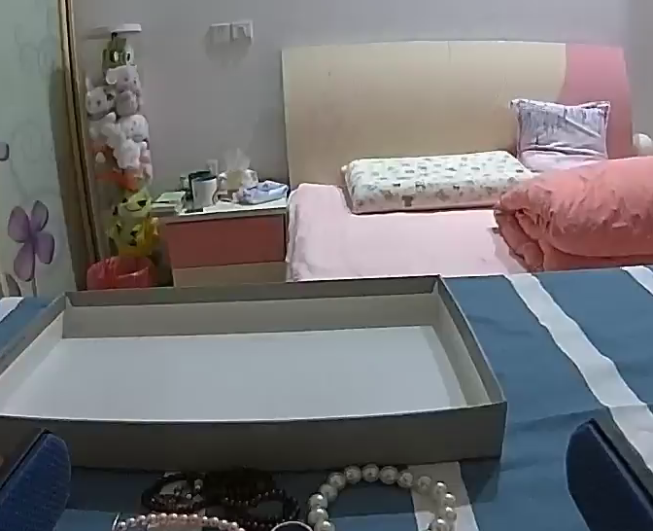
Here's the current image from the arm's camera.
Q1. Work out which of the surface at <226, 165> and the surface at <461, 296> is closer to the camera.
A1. The surface at <461, 296>.

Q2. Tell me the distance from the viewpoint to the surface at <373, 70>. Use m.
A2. 2.24 meters.

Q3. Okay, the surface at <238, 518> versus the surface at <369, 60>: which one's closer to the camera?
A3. The surface at <238, 518>.

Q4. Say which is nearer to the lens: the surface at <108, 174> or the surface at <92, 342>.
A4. The surface at <92, 342>.

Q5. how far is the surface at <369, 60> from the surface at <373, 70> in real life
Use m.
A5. 0.04 meters.

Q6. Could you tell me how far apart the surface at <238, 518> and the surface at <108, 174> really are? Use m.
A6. 2.16 meters.

